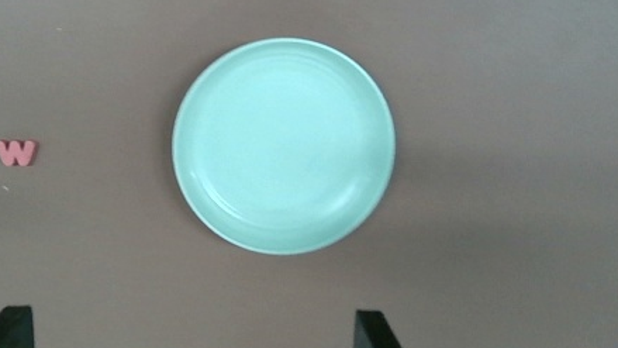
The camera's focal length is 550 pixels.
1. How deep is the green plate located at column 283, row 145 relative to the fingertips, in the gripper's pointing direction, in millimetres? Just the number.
347
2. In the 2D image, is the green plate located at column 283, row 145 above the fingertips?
yes
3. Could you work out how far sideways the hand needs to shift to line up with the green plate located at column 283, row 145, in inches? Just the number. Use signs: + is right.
+2.4
